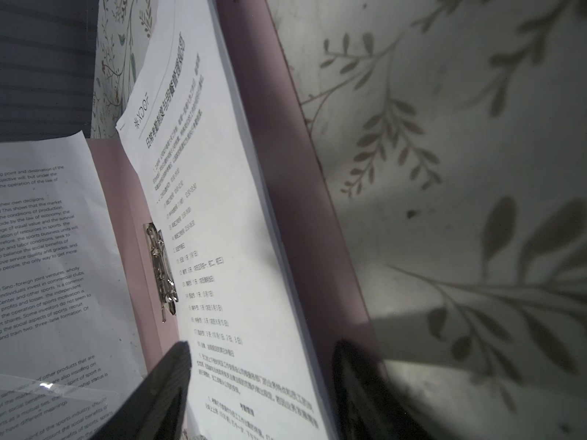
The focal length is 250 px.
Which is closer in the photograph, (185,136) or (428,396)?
(428,396)

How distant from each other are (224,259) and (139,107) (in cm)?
15.7

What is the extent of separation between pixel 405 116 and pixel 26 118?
0.741 meters

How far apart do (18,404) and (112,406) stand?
7.4 cm

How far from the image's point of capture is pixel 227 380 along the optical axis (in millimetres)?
160

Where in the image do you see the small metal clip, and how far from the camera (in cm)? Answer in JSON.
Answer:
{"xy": [161, 267], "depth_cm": 24.3}

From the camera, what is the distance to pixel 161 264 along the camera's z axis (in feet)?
0.794

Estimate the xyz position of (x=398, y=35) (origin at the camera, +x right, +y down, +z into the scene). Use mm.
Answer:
(27, -45, 67)

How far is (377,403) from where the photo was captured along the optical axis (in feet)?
0.228

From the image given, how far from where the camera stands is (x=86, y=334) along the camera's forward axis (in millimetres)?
233

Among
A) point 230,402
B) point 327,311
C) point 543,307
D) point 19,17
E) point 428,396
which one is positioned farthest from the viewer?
point 19,17

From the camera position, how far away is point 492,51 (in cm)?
5.7

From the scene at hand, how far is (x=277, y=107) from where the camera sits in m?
0.099

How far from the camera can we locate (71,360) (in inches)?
8.69

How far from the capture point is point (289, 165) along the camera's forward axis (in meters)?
0.101

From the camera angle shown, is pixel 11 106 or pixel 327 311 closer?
pixel 327 311

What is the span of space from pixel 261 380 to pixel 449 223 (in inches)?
4.55

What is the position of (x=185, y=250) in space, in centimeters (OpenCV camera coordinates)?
(-8.0, 2.1, 17.3)
